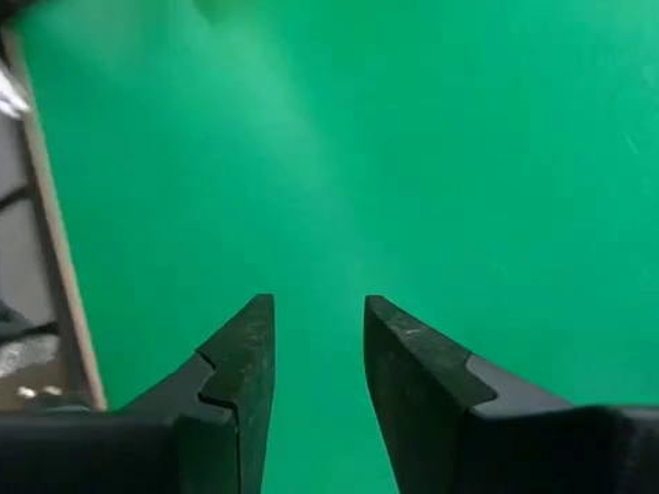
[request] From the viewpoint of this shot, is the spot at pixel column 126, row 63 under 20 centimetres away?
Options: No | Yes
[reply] No
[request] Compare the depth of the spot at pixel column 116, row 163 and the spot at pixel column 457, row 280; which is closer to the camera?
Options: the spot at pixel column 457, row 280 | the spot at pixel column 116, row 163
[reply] the spot at pixel column 457, row 280
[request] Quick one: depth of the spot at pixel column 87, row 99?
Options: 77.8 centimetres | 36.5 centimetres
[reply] 36.5 centimetres
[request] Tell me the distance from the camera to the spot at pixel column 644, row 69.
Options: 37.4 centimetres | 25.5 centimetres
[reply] 25.5 centimetres
